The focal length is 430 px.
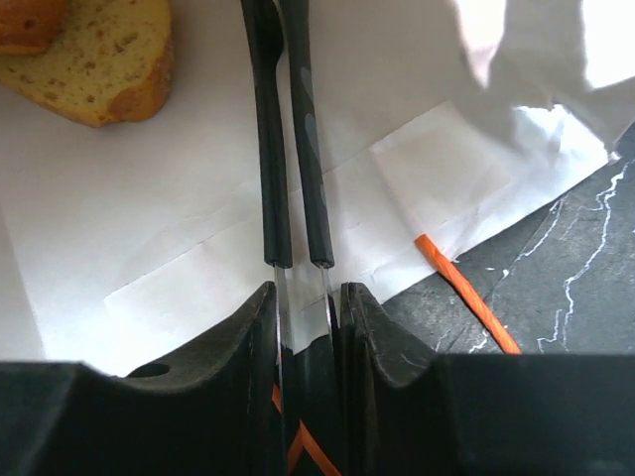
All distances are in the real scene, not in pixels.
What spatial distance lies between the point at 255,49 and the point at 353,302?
0.108 m

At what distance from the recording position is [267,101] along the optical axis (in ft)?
0.537

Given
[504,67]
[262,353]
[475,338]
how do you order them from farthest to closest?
[504,67], [475,338], [262,353]

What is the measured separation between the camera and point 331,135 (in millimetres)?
168

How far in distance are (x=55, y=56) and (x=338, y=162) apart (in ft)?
0.374

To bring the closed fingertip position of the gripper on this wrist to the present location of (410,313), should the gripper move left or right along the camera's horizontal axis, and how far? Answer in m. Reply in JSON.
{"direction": "right", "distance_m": 0.034}

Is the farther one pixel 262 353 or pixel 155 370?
pixel 262 353

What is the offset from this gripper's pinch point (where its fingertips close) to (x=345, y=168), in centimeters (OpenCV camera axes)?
(1.3, -4.5, 1.4)

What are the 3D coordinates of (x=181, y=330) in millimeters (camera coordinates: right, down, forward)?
(-50, 34, 159)

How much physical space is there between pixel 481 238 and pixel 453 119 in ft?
0.156

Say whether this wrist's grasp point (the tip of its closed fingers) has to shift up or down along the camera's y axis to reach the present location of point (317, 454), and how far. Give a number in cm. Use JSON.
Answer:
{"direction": "down", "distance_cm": 5.3}

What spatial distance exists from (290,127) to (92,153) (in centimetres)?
8.6

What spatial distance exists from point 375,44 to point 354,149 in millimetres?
48

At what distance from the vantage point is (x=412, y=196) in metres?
0.157

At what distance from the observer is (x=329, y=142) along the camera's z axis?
0.167 meters

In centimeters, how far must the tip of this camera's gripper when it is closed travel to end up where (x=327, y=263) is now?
1.2

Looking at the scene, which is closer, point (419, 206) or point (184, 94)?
point (419, 206)

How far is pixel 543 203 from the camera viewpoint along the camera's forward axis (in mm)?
149

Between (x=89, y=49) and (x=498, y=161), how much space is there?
158mm

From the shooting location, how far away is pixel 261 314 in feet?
0.357

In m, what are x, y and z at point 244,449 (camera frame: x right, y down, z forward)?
(-0.014, 0.041, 0.083)

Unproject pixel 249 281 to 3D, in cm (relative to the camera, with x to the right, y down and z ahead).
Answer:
(-2.5, 1.6, 15.9)

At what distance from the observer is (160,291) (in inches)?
6.45

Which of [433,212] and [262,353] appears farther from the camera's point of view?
[433,212]

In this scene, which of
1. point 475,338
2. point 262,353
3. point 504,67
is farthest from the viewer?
point 504,67

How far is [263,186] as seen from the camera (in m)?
0.157

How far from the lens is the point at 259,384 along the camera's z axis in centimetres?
10.1
